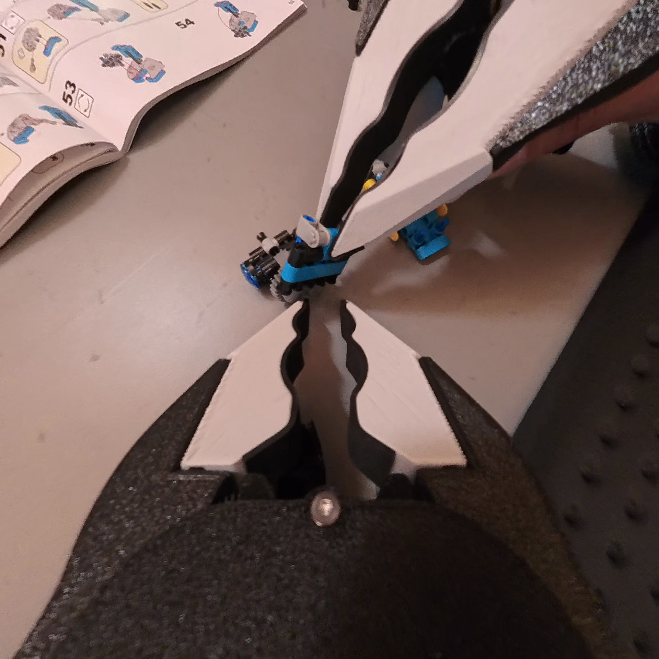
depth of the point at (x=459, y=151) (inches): 3.3
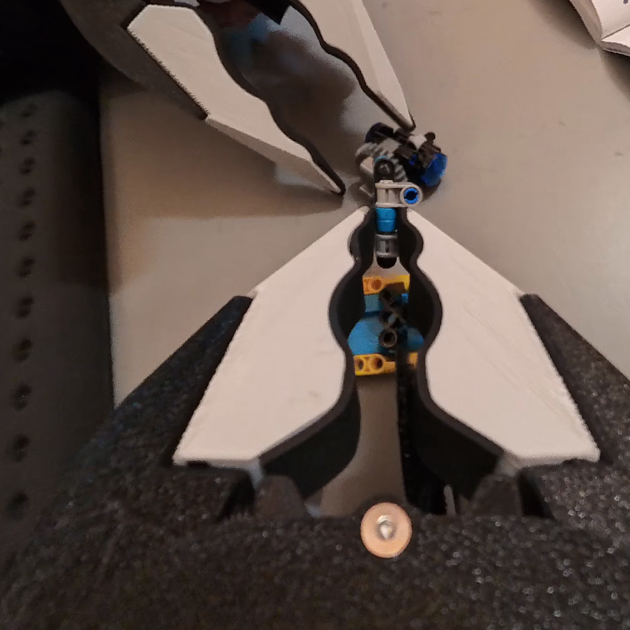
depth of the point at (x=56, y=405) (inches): 8.4
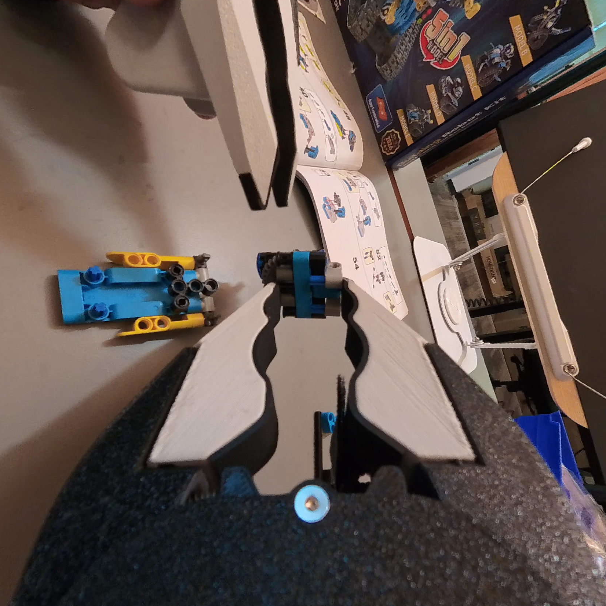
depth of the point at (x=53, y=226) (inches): 5.4
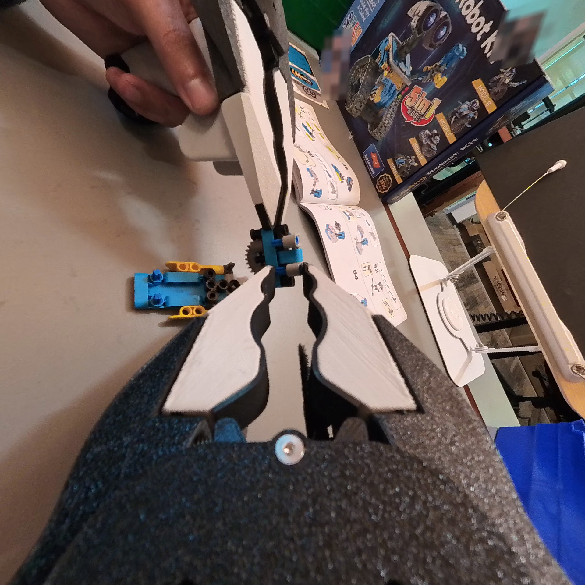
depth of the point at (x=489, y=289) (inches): 125.6
